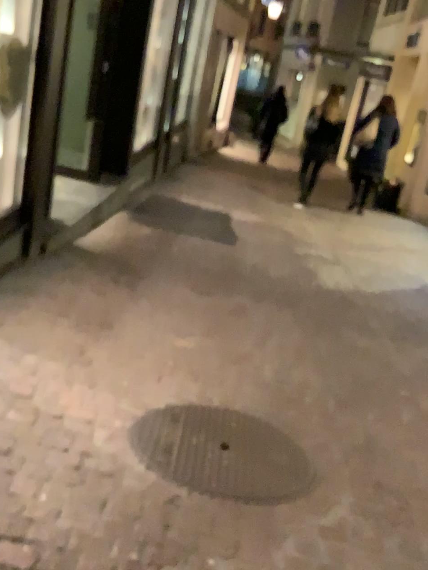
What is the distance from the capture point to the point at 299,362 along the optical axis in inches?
150

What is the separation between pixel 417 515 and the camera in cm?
247

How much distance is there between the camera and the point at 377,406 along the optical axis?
3.44 meters

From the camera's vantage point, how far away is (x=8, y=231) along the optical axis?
13.8 ft

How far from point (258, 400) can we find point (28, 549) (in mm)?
1530

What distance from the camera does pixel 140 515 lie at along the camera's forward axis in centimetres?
213

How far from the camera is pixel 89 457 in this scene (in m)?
2.40

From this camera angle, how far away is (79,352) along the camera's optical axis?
3282 mm

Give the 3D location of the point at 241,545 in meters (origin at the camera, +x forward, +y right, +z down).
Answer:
(2.09, 0.08, 0.76)

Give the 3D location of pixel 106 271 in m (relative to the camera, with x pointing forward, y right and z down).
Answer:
(4.67, -0.68, -0.08)

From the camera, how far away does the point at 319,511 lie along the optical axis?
7.75 ft

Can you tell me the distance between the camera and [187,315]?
4.20m

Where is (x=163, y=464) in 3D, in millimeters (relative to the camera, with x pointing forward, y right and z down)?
(2471, -171, 613)
